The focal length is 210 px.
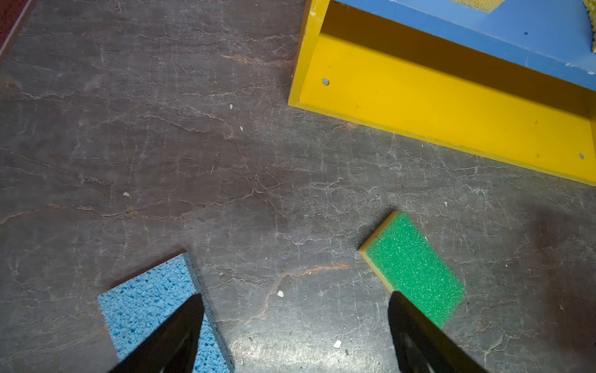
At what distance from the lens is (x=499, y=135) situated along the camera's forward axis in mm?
308

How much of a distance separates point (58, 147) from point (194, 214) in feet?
0.493

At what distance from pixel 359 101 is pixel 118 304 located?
330mm

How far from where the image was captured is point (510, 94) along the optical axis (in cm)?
32.6

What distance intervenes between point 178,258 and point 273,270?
0.312ft

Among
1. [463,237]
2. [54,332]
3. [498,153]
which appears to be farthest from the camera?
[498,153]

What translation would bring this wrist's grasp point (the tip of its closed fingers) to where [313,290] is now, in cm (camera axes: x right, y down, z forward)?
(1.9, 5.9, 13.8)

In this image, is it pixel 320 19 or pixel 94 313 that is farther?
pixel 94 313

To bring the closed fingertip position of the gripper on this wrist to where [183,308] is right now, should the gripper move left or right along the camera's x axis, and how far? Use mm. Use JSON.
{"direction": "left", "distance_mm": 44}

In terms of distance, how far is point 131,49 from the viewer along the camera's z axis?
0.248m

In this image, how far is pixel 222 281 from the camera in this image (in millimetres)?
219

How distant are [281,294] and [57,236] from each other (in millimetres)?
224

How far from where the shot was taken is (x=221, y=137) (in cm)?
24.7

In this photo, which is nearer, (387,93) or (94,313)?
(94,313)

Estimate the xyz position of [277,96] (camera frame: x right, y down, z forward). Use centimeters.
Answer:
(-2.4, -10.6, 26.9)

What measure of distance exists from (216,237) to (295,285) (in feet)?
0.322

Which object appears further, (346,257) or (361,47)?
(361,47)

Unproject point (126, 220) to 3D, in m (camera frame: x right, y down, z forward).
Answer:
(-0.172, 0.034, 0.213)

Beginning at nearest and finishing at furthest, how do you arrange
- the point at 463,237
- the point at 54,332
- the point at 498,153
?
the point at 54,332 → the point at 463,237 → the point at 498,153

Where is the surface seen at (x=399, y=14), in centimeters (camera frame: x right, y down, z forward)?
(7.3, -11.2, 14.7)

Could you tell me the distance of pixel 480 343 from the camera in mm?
255

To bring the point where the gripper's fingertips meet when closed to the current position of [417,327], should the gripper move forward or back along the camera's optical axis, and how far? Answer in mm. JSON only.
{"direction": "back", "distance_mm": 21}

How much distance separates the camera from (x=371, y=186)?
0.269 meters

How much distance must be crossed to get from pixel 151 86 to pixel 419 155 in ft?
1.151

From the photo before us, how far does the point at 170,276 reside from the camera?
199mm

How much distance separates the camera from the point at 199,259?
0.218 meters

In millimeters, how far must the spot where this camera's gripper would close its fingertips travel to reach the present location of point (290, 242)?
144
